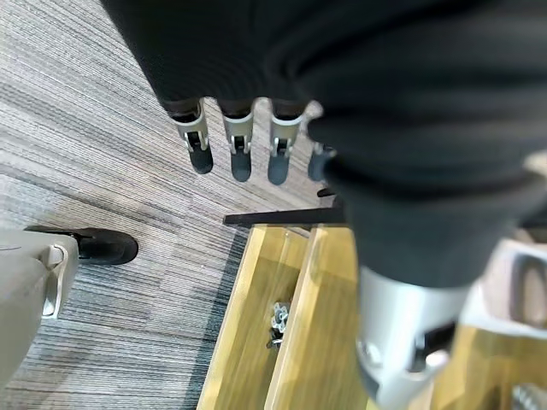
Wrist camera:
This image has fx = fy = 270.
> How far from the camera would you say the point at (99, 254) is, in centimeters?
46.2 cm
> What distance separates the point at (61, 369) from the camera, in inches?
18.3 in
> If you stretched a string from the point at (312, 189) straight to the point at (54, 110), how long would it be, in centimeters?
58.6 cm
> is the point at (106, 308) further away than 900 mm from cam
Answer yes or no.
no
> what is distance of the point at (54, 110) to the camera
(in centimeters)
46.1 cm
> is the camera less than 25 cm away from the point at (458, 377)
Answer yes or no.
no
